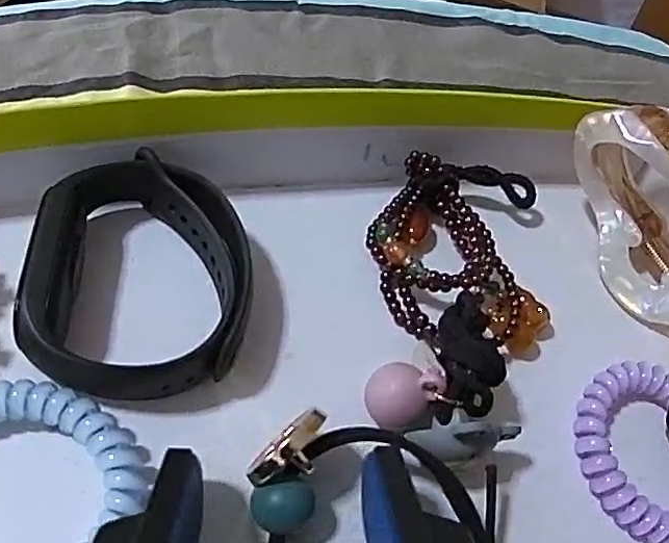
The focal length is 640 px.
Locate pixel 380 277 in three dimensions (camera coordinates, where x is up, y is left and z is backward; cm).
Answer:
(-0.1, -1.2, -16.9)

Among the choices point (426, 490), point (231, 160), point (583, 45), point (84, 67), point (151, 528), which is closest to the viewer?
point (151, 528)

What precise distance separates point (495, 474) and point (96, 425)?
0.09 meters

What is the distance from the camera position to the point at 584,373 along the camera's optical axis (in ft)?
0.55

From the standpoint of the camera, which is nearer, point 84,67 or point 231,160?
point 231,160

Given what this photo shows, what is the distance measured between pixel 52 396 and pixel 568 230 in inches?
6.40

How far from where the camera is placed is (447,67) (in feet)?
0.81

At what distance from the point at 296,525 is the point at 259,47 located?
0.577 feet

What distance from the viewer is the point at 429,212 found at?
0.19 meters

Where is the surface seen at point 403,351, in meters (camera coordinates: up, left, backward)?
(-0.020, -0.017, -0.160)

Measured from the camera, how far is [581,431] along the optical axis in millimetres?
153

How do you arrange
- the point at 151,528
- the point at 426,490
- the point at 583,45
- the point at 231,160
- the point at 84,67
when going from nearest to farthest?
1. the point at 151,528
2. the point at 426,490
3. the point at 231,160
4. the point at 84,67
5. the point at 583,45

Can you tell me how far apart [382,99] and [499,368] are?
0.266ft

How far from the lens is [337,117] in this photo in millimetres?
174

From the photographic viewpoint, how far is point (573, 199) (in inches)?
8.37

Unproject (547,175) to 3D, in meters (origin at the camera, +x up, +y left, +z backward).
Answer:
(0.033, -0.073, -0.210)

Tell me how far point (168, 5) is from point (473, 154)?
0.14 meters

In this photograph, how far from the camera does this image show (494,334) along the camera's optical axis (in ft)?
0.54

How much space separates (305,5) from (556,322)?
0.547 ft

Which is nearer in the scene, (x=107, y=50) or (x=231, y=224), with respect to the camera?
(x=231, y=224)

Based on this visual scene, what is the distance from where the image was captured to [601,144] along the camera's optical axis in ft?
0.60

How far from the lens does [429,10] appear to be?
274 mm
